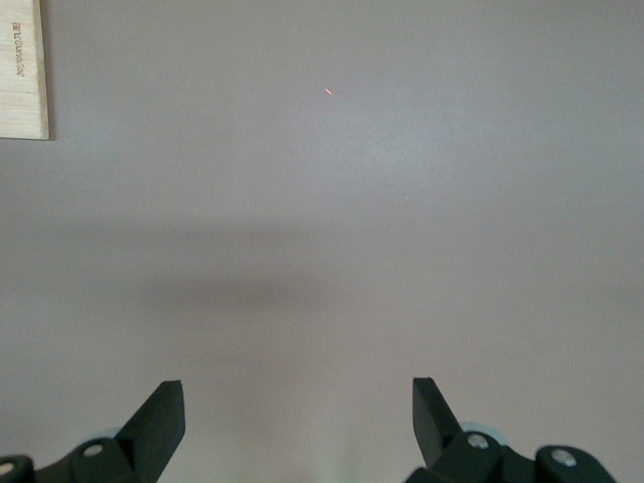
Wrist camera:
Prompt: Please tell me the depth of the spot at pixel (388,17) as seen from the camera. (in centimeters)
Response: 55.2 centimeters

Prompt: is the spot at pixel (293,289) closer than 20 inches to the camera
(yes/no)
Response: no

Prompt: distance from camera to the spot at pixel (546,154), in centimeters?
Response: 58.7 centimeters

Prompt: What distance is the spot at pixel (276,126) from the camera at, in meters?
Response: 0.577 meters

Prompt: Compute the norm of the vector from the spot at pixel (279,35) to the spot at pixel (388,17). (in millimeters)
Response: 159 millimeters

